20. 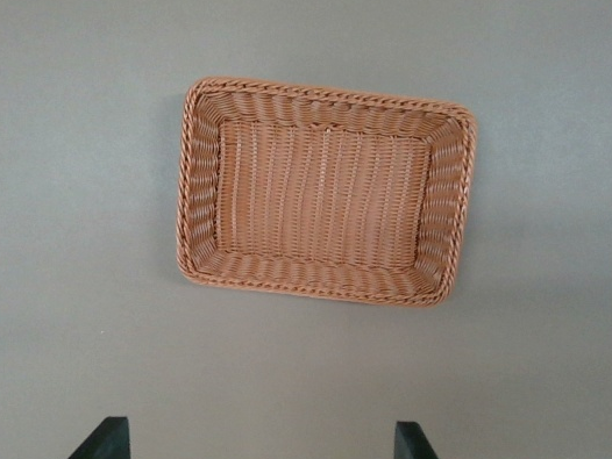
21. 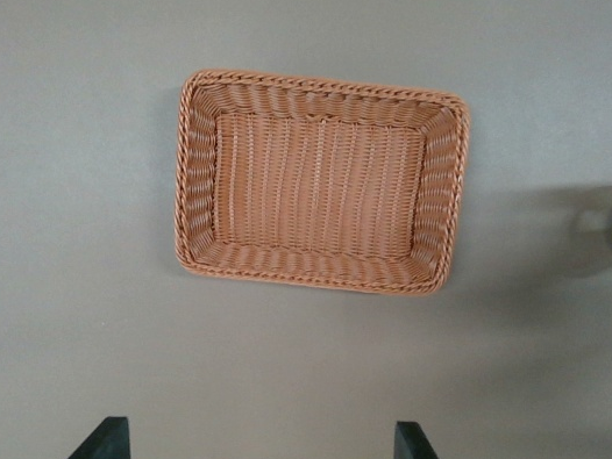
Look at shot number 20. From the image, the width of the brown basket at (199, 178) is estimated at 34.7 cm.
